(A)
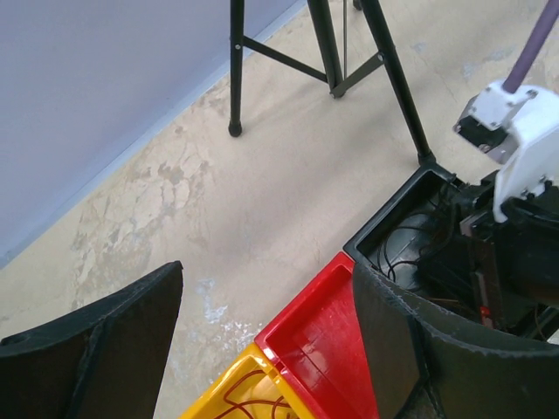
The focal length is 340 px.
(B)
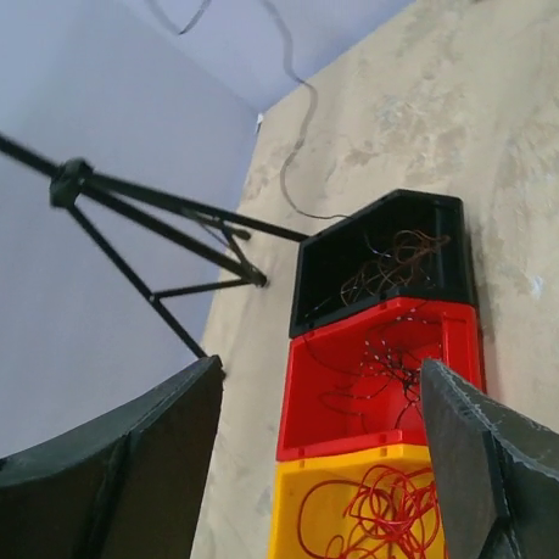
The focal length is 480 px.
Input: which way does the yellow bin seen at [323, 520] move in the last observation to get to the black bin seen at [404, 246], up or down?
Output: Up.
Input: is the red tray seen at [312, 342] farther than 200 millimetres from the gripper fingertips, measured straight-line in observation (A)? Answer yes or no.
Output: Yes.
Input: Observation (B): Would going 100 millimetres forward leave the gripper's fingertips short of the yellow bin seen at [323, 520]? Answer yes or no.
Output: No.
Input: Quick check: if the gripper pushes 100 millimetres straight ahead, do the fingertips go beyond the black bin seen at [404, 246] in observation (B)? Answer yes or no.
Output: No.
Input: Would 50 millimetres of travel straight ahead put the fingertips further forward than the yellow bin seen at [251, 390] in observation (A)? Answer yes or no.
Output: Yes.
